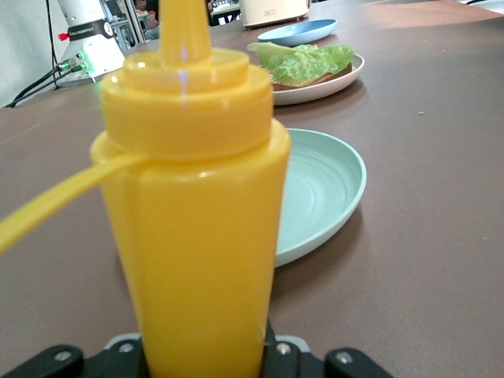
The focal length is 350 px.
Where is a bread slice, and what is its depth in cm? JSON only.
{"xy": [346, 70], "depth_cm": 51.4}
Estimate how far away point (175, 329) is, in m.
0.096
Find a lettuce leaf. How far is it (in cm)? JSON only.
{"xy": [299, 65], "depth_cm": 50.4}
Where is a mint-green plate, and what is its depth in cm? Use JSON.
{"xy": [324, 186], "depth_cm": 28.3}
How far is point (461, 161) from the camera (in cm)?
28.4
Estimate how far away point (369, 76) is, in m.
0.517
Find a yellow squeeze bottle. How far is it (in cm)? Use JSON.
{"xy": [193, 210], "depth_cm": 7.8}
